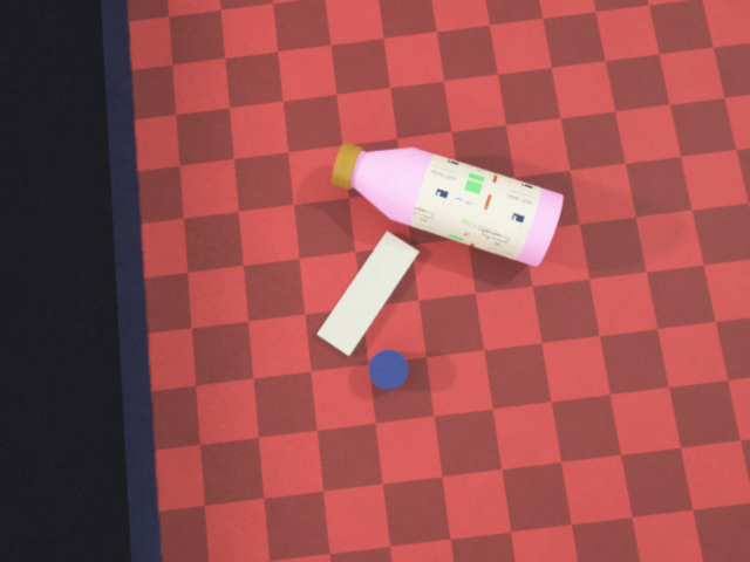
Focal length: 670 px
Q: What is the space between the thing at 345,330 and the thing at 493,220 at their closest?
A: 1.1 cm
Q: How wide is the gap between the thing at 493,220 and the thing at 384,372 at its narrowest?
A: 8.4 cm
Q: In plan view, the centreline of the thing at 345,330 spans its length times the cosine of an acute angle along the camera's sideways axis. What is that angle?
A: 56°
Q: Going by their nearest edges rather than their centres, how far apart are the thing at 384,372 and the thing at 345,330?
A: 1.5 cm
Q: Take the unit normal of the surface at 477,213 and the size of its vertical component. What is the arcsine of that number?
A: 65°
